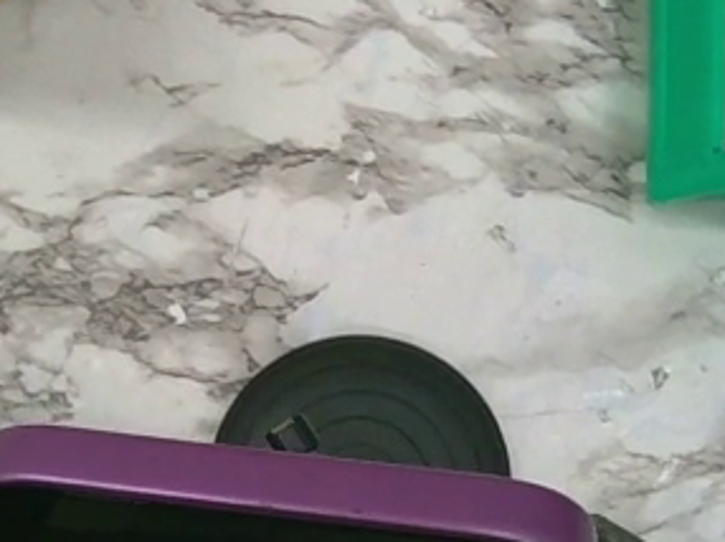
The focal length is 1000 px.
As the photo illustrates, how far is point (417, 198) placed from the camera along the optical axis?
0.393m

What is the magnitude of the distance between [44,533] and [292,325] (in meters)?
0.279

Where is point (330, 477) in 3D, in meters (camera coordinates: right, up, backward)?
(-0.003, -0.021, -0.100)

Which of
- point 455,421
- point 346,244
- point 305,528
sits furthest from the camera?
point 346,244

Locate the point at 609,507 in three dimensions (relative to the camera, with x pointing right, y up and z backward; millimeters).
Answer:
(94, -90, -373)

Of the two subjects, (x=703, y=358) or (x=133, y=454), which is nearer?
(x=133, y=454)

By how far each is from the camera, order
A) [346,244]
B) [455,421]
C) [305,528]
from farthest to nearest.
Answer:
[346,244]
[455,421]
[305,528]

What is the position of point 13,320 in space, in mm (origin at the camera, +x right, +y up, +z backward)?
(-136, -19, -382)

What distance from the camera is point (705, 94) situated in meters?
0.355

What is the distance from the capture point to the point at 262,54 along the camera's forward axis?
402mm

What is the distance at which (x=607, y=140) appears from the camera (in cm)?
39.8

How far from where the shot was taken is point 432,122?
1.305ft

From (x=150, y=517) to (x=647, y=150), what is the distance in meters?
0.332

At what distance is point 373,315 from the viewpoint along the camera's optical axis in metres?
0.384

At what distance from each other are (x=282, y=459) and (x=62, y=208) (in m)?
0.312

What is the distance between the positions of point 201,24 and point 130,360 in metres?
0.135

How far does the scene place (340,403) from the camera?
0.364 meters

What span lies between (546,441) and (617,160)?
11.2 cm

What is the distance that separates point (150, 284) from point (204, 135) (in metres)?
0.062

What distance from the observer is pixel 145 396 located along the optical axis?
378mm

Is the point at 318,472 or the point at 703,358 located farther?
the point at 703,358

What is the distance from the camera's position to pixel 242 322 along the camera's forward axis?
38.3 cm
